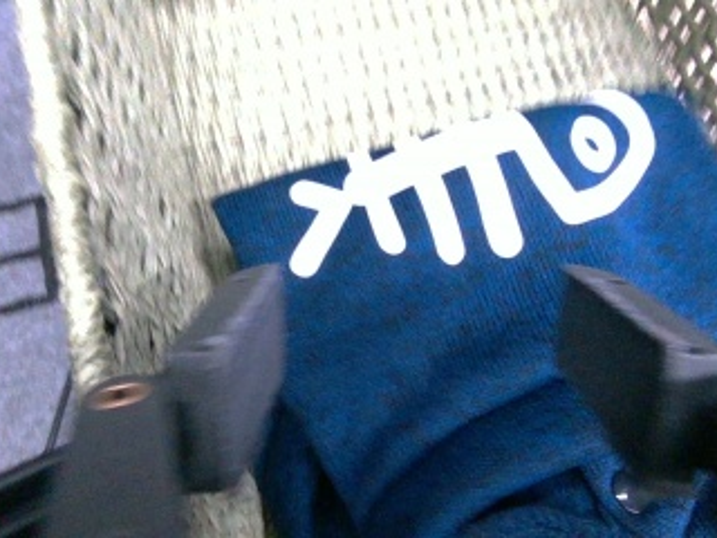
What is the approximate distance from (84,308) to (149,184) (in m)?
0.07

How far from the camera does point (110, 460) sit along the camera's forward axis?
0.06 meters

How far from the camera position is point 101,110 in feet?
0.42

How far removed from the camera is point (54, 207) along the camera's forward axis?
3.78 inches

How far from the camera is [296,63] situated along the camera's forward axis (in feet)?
0.80

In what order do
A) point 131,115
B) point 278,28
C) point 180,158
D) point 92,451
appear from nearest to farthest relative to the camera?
point 92,451 < point 131,115 < point 180,158 < point 278,28

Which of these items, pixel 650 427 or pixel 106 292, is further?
pixel 106 292

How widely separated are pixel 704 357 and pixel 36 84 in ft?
0.43

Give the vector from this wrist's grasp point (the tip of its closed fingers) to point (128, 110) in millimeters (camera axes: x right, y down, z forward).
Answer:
(-87, -57, 43)

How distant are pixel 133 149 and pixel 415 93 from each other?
0.471 feet

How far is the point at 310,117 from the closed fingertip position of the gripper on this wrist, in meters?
0.15

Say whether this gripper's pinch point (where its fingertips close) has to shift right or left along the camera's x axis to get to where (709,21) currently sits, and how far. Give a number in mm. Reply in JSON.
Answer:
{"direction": "right", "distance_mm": 152}

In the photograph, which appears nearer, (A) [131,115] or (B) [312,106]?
(A) [131,115]

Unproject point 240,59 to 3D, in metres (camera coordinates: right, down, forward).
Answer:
(-0.058, -0.103, 0.241)

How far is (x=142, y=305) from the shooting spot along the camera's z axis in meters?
0.12

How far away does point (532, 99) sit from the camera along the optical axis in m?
0.24

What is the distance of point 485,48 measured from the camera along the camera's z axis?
0.824 ft

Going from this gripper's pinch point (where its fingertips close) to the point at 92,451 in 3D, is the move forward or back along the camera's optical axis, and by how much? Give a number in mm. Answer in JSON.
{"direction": "back", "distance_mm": 56}

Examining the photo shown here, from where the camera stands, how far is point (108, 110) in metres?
0.14

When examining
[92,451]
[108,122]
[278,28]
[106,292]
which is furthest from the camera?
[278,28]

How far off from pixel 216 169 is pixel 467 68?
5.34 inches

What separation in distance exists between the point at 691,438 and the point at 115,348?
0.10 metres

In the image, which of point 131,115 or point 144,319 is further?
point 131,115

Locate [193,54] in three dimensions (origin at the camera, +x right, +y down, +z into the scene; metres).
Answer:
(-0.080, -0.105, 0.241)

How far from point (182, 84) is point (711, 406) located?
24.2 cm

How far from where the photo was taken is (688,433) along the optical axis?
0.07 metres

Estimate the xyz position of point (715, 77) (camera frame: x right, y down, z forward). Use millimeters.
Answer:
(172, -92, 225)
